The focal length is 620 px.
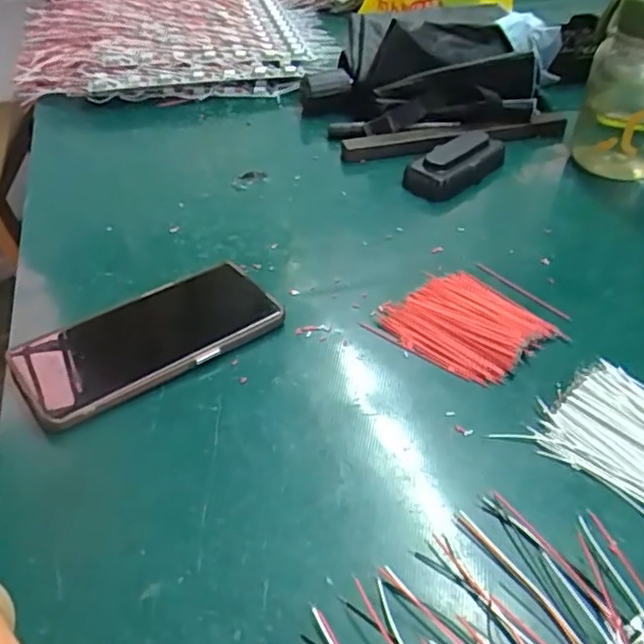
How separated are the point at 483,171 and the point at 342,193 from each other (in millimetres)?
131

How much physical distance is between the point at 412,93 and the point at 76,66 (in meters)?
0.378

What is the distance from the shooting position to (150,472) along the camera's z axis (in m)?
0.330

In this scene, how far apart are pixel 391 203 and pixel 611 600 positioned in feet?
1.152

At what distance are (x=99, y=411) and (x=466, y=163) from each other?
368 mm

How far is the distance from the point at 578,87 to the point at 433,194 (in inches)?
10.06

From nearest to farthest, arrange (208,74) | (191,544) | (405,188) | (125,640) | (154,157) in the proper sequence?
(125,640)
(191,544)
(405,188)
(154,157)
(208,74)

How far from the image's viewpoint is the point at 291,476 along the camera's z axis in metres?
0.328

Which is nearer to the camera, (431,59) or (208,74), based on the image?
(431,59)

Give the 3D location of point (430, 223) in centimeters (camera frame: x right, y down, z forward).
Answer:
(9.0, -8.2, 51.1)

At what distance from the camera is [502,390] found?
375mm

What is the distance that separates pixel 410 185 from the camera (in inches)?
21.39

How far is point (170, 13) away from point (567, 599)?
790 mm

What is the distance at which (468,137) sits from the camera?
0.572 m

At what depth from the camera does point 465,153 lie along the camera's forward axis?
544 millimetres

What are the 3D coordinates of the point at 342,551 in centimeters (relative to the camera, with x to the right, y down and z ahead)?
(1.0, 11.1, 29.7)

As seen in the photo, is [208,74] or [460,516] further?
[208,74]

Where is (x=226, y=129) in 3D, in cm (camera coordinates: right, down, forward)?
(-10.2, -20.6, 65.9)

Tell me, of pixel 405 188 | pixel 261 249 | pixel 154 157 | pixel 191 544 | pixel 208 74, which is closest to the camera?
pixel 191 544

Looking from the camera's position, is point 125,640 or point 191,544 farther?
point 191,544

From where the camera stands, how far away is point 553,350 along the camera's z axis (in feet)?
1.323

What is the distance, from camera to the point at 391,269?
18.40 inches

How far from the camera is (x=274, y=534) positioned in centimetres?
30.4
